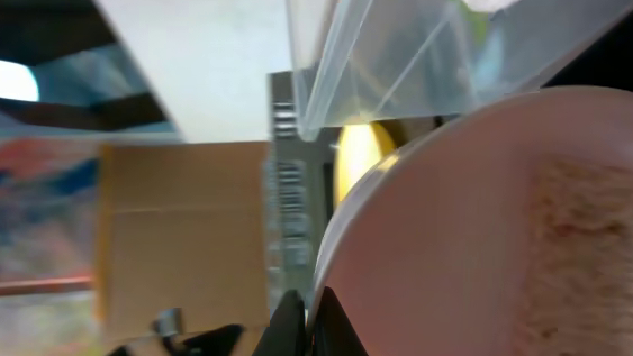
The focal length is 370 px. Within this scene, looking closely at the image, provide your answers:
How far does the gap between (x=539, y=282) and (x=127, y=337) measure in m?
1.224

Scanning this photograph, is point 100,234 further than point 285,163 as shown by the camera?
Yes

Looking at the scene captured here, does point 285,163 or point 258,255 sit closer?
point 285,163

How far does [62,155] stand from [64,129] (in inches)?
3.34

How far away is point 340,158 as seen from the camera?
44.4 cm

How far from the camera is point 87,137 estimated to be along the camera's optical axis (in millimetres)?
1173

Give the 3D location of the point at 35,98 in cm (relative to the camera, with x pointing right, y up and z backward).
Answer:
(-86.9, 24.7, -109.0)

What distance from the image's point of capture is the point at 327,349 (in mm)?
65

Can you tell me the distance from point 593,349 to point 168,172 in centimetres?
120.7

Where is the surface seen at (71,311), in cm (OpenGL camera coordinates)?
(-74.6, -40.8, -106.5)

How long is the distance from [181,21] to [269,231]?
68.3 cm

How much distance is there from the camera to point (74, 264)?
3.586 feet

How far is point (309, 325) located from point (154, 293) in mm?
1187

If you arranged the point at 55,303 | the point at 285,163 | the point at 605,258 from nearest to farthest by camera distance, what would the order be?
1. the point at 605,258
2. the point at 285,163
3. the point at 55,303

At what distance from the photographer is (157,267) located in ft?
3.666

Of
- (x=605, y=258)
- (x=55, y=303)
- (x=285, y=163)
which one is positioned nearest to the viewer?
(x=605, y=258)

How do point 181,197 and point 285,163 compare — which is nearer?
point 285,163

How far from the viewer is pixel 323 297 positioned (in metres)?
0.085

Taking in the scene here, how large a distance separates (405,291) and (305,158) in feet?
1.358

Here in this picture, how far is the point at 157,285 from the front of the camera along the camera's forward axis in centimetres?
110.7

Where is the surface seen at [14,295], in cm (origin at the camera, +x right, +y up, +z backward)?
(-91.5, -35.7, -105.1)

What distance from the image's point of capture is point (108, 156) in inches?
46.12

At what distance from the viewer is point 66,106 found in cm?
114.0
